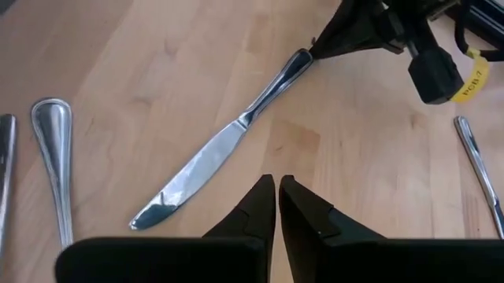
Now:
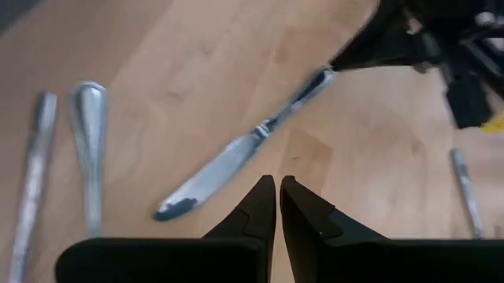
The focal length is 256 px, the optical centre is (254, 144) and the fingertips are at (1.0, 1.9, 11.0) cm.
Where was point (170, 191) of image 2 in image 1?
[145, 200]
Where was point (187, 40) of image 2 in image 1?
[152, 41]
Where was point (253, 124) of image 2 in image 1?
[229, 120]
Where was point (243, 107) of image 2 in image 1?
[217, 103]
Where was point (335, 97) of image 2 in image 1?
[318, 78]
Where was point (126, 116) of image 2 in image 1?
[93, 129]
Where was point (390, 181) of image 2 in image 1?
[389, 159]
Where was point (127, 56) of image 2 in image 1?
[88, 67]
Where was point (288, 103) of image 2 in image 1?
[266, 92]
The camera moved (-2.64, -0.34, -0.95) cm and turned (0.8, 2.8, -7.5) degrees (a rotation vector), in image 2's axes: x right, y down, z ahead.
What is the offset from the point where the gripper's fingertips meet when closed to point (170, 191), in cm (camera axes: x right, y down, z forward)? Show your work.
Match in image 1: (145, 200)
Lens distortion: small
With the camera's turn undone = (145, 200) rotated by (-0.8, -2.8, 7.5) degrees = (123, 189)
Shift in x = 123 - 170 = -47 px
Pixels from centre = 123 - 254 = -131 px
Depth = (focal length · move right - pixels from centre · move ahead) / shift = (256 · (-2.64) - (-131) · (-0.95)) / (-47) = (-675.84 - 124.45) / (-47) = -800.29 / (-47) = 17.0 cm
Right of the camera = (x - centre x) · depth / focal length = (170 - 254) · 17.0 / 256 = -5.6 cm
Down from the camera = (y - centre y) · depth / focal length = (191 - 144) · 17.0 / 256 = 3.1 cm
From the fingertips = (right, down, depth) - fingertips = (-5.6, 3.1, 17.0) - (1.0, 1.9, 11.0) = (-6.6, 1.2, 6.0) cm
Between the fingers? no
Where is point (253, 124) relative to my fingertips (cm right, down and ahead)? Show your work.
Match in image 1: (229, 120)
Lens distortion: small
With the camera's turn undone = (229, 120) rotated by (-0.8, -2.8, 7.5) degrees = (220, 120)
Shift in x = 220 - 253 = -33 px
Pixels from centre = 220 - 254 = -34 px
Depth = (focal length · move right - pixels from centre · move ahead) / shift = (256 · (-2.64) - (-34) · (-0.95)) / (-33) = (-675.84 - 32.3) / (-33) = -708.14 / (-33) = 21.5 cm
Right of the camera = (x - centre x) · depth / focal length = (253 - 254) · 21.5 / 256 = -0.1 cm
Down from the camera = (y - centre y) · depth / focal length = (124 - 144) · 21.5 / 256 = -1.7 cm
From the fingertips = (right, down, depth) - fingertips = (-0.1, -1.7, 21.5) - (1.0, 1.9, 11.0) = (-1.1, -3.6, 10.5) cm
Between the fingers? no
